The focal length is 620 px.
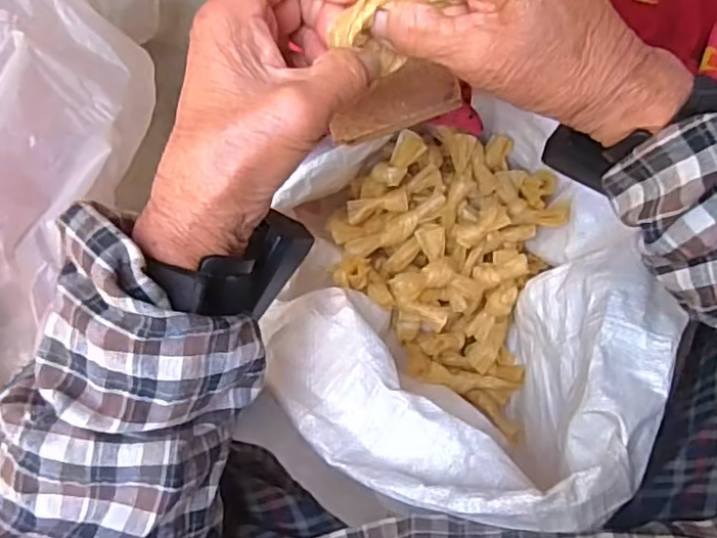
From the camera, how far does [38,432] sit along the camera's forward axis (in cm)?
24.1

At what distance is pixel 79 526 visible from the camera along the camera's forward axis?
0.797 ft

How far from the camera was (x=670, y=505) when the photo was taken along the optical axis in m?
0.340

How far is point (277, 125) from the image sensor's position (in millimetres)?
232

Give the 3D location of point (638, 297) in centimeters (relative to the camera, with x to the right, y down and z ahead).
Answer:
(15.8, 1.6, 34.1)

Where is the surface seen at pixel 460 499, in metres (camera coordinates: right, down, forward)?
(0.054, 0.120, 0.322)

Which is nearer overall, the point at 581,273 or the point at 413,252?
the point at 581,273

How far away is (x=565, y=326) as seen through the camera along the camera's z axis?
39.3cm

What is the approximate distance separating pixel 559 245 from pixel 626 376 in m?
0.149

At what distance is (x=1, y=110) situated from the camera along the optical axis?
0.491m

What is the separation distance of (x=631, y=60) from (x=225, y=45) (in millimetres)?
159

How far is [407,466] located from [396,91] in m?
0.221

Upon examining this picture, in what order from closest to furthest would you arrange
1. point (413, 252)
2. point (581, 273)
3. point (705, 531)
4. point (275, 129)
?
point (275, 129)
point (705, 531)
point (581, 273)
point (413, 252)

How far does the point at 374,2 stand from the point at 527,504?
9.64 inches

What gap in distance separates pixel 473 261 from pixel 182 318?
29.2 cm

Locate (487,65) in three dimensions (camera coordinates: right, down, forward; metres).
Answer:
(0.052, -0.082, 0.248)

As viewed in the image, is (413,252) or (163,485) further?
(413,252)

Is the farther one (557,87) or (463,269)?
(463,269)

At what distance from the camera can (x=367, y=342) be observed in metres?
0.398

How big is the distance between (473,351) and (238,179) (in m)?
0.318

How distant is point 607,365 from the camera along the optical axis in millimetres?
328

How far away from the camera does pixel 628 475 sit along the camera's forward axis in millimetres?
305

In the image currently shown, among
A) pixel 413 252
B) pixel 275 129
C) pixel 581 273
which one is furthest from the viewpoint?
pixel 413 252
